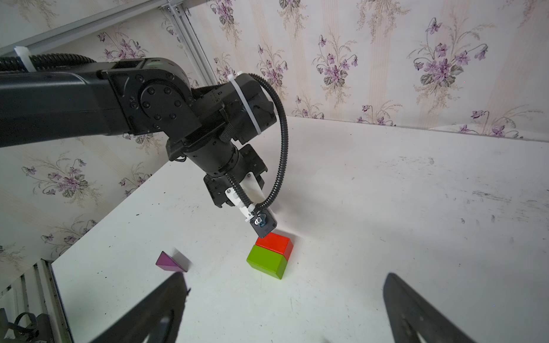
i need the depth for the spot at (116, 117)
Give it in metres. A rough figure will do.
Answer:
around 0.20 metres
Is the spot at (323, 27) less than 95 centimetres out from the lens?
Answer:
yes
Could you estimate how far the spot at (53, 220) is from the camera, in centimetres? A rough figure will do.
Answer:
around 57 centimetres
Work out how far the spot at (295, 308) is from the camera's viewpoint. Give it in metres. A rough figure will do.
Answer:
around 0.30 metres
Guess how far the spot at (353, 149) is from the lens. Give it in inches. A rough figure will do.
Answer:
around 19 inches
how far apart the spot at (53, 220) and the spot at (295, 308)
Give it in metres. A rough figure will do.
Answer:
around 0.71 metres
